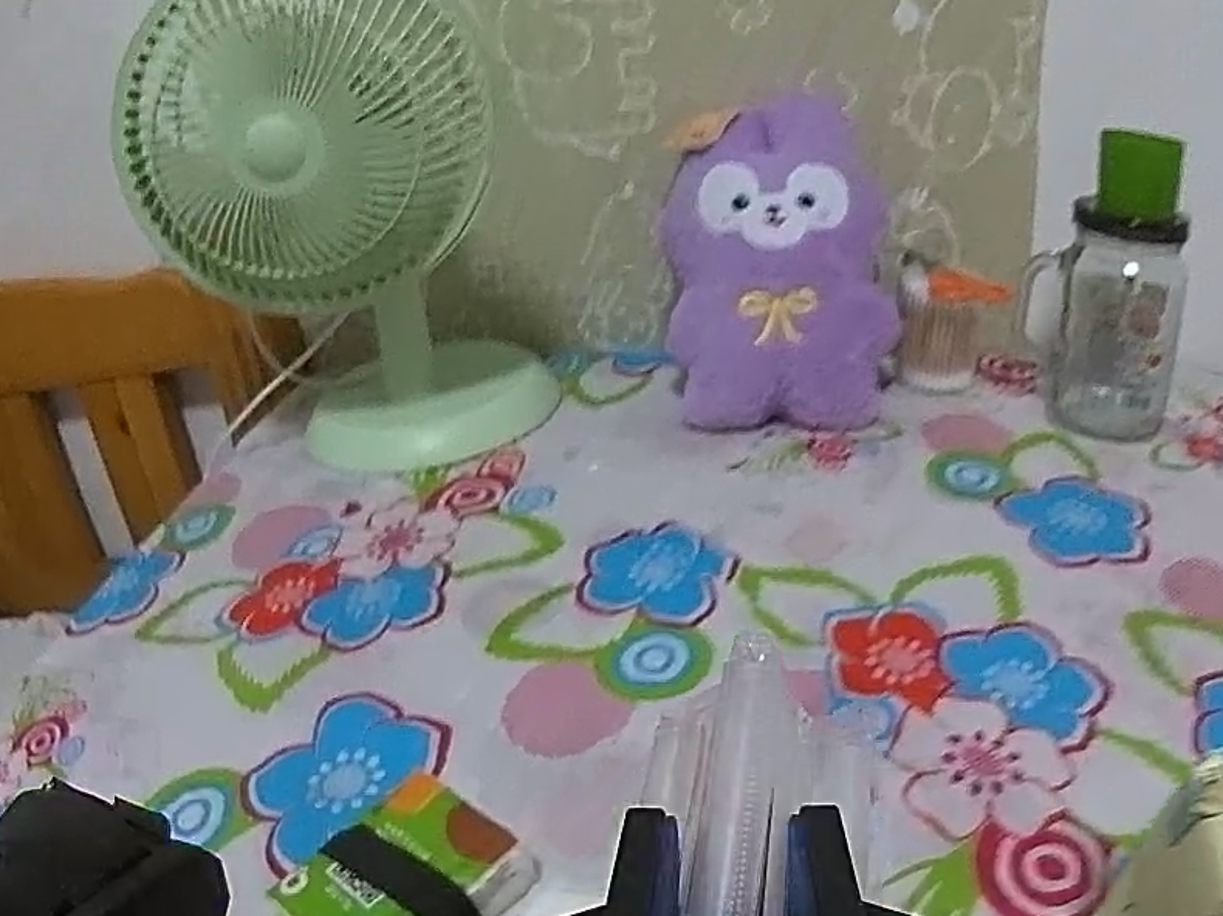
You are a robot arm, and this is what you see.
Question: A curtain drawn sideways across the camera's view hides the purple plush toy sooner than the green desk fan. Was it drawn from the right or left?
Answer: right

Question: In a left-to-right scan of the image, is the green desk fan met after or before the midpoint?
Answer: before

